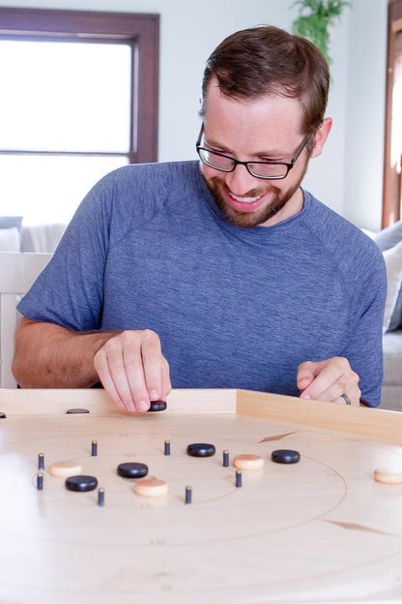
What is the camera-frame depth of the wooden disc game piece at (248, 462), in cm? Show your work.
Edges: (232, 463), (264, 462)
Physical span parallel to the image plane ≈ 3.5 cm
Span in pixels = √((264 − 232)² + (463 − 462)²) = 32 px
Focal length ≈ 800 px
Distance from the camera = focal length × physical span ÷ span in pixels = 800 × 3.5 ÷ 32 = 87.5 cm
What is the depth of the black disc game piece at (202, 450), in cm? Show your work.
Edges: (186, 450), (215, 450)
Physical span parallel to the image plane ≈ 3.4 cm
Span in pixels = 215 − 186 = 29 px
Distance from the camera = focal length × physical span ÷ span in pixels = 800 × 3.4 ÷ 29 = 93.8 cm
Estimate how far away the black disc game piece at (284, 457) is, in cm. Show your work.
Edges: (271, 456), (300, 457)
Physical span parallel to the image plane ≈ 3.4 cm
Span in pixels = √((300 − 271)² + (457 − 456)²) = 29 px
Distance from the camera = focal length × physical span ÷ span in pixels = 800 × 3.4 ÷ 29 = 93.8 cm
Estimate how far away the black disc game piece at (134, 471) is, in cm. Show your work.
Edges: (116, 470), (148, 470)
Physical span parallel to the image plane ≈ 3.3 cm
Span in pixels = 148 − 116 = 32 px
Distance from the camera = focal length × physical span ÷ span in pixels = 800 × 3.3 ÷ 32 = 82.5 cm
